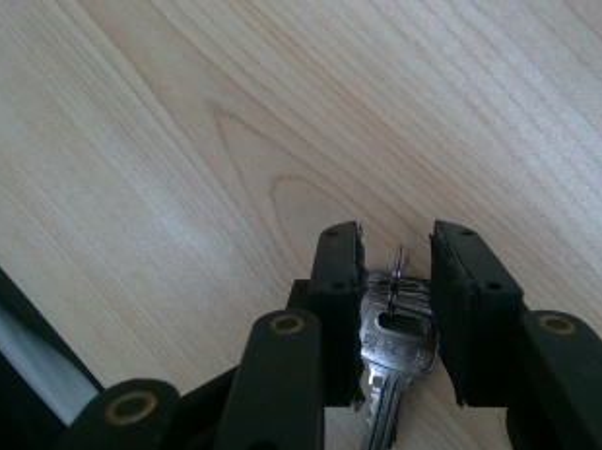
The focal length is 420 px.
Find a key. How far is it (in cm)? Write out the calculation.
Location: (399, 334)
Endpoints: (370, 369), (432, 368)
Span in pixels = sqrt((432 - 370)^2 + (369 - 368)^2) = 62 px
Actual span ≈ 1.8 cm
Depth = focal length * actual span / span in pixels = 420 * 1.8 / 62 = 12.2 cm
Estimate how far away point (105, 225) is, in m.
0.14
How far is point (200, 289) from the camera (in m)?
0.14
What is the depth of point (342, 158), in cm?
12.7
